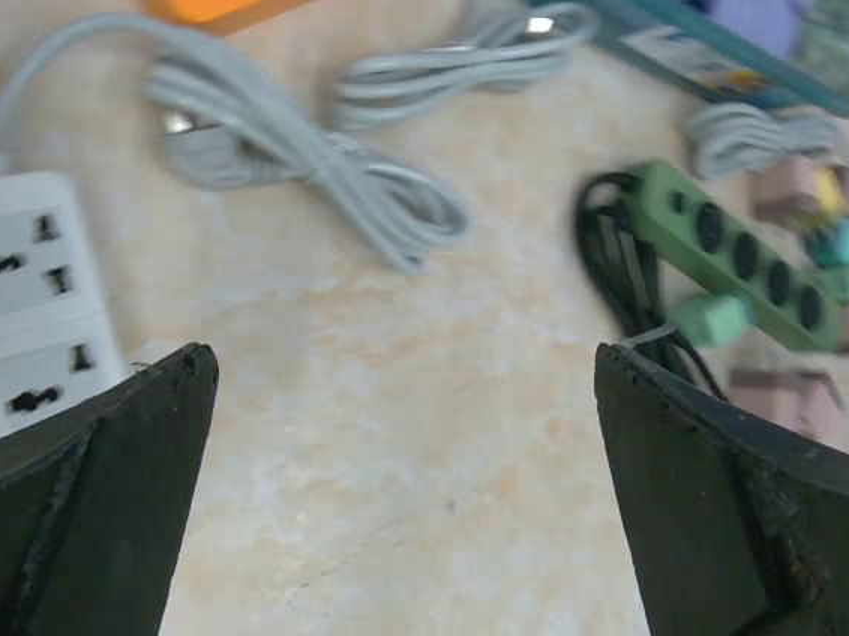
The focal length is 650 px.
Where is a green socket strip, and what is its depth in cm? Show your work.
Location: (699, 239)
Endpoints: (708, 290), (752, 235)
Apparent span = sqrt((752 - 708)^2 + (290 - 235)^2) = 70 px
True span ≈ 5.1 cm
Depth = focal length * true span / apparent span = 650 * 5.1 / 70 = 47.4 cm
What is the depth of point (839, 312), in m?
0.529
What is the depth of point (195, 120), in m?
0.276
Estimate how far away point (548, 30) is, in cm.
37.9
